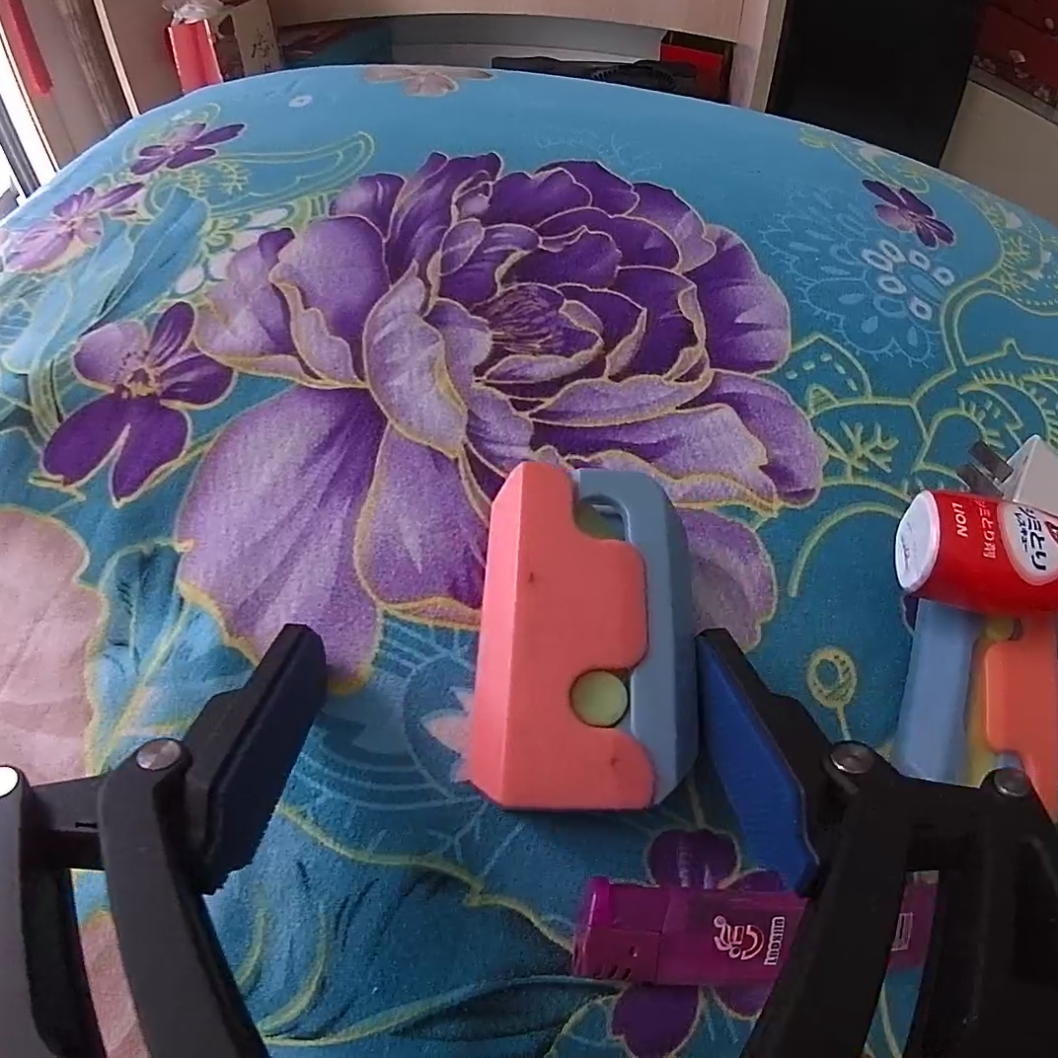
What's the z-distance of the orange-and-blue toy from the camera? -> Estimated at 9.5 centimeters.
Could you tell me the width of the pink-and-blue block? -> About 4.1 centimeters, judging by the image.
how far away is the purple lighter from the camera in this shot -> Depth: 7.9 centimeters.
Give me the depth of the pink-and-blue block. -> It's 10.3 centimeters away.
